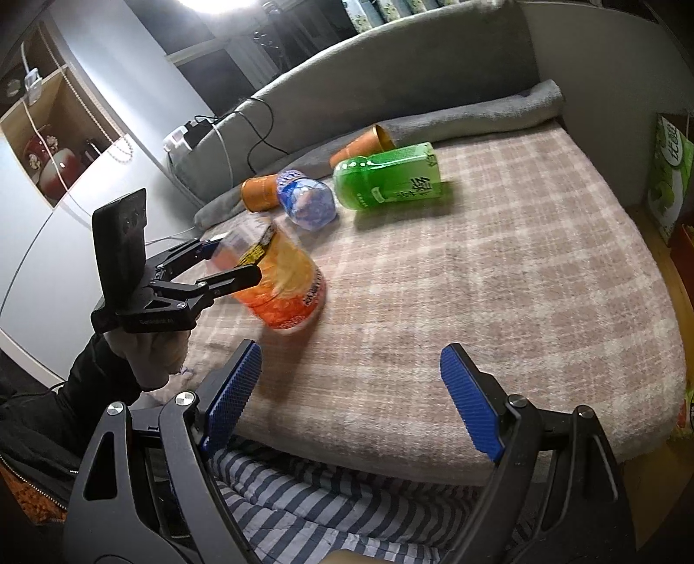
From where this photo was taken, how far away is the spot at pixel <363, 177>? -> Around 28.5 centimetres.
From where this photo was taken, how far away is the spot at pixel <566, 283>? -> Around 15.2 centimetres.
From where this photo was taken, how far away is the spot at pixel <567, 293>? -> Around 14.8 centimetres.
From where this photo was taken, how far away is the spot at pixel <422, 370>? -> Around 17.9 centimetres.
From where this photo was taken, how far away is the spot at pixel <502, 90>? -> Around 28.7 centimetres.
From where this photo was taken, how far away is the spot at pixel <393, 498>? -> Around 21.3 centimetres.
